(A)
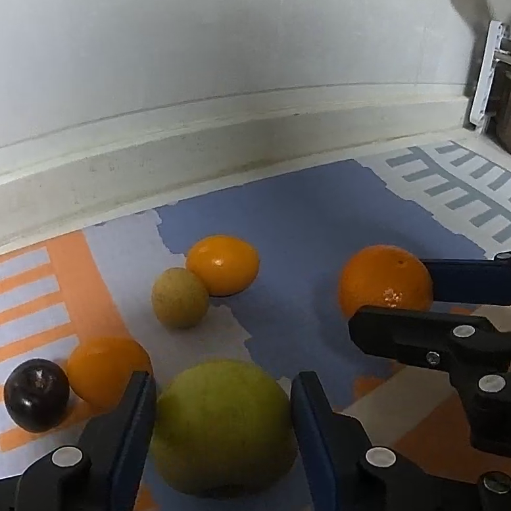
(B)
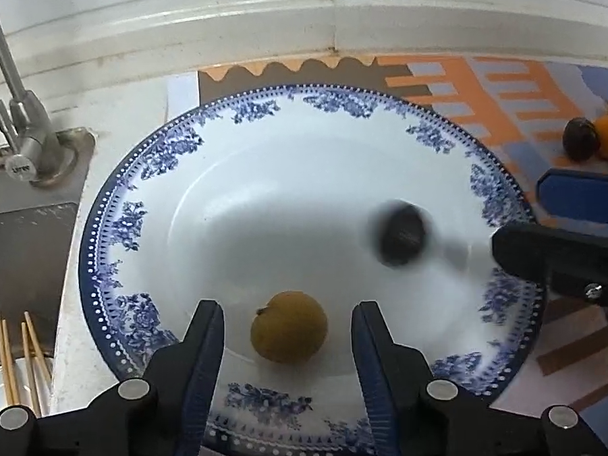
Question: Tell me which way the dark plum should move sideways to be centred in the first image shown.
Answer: right

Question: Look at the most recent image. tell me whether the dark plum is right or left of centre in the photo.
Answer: right

